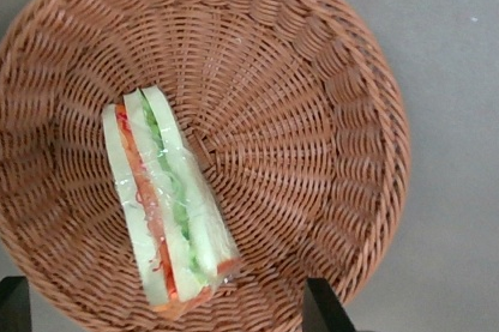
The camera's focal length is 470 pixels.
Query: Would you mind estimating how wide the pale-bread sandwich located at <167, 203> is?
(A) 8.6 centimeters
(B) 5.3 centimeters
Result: B
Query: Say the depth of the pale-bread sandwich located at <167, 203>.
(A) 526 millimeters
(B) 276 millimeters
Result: B
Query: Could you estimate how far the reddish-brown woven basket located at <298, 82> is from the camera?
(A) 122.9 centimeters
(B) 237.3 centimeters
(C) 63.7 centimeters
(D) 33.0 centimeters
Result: D
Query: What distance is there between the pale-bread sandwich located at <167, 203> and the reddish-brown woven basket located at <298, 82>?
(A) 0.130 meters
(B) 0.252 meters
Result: A
